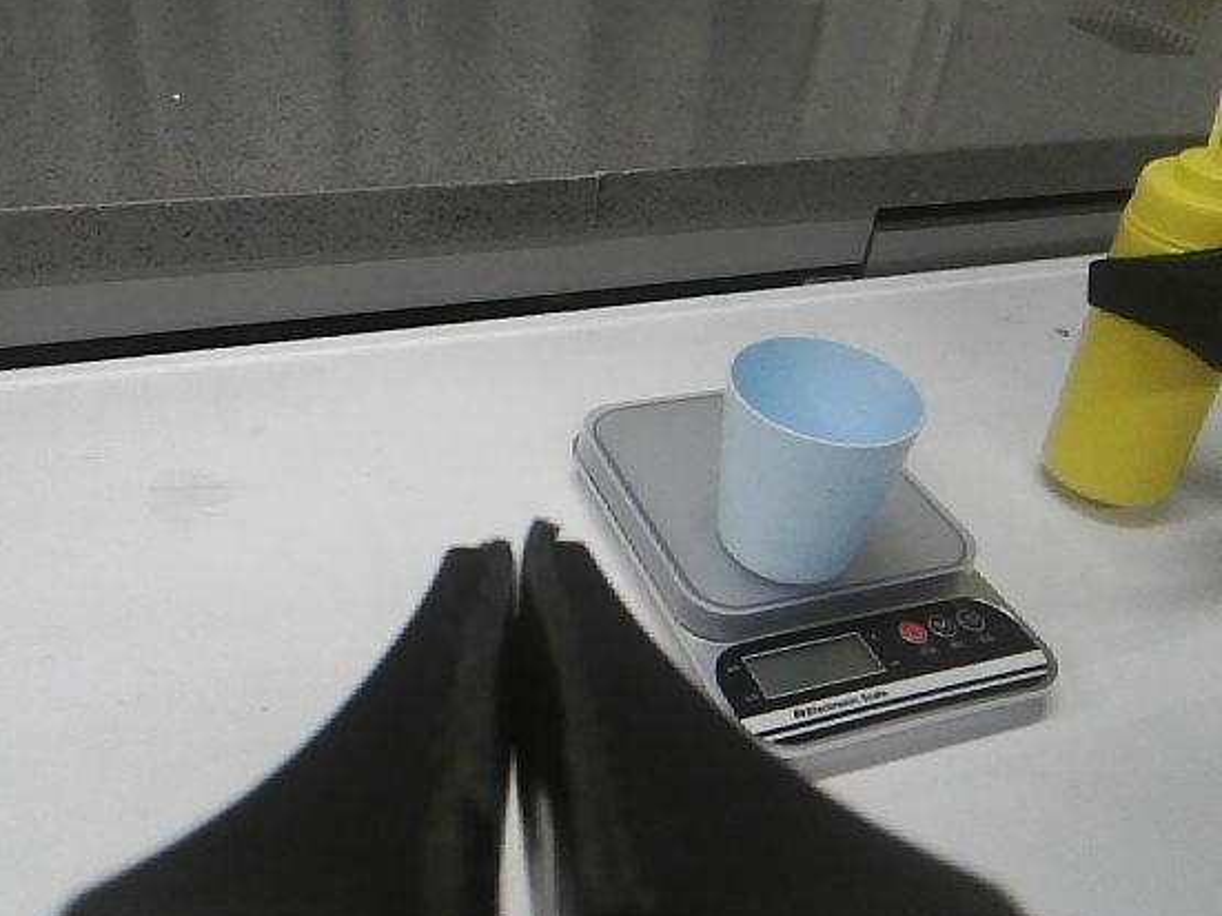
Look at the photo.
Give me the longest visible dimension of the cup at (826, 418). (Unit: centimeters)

10 cm

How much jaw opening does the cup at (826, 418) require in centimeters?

7 cm

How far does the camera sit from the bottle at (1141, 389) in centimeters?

51 cm

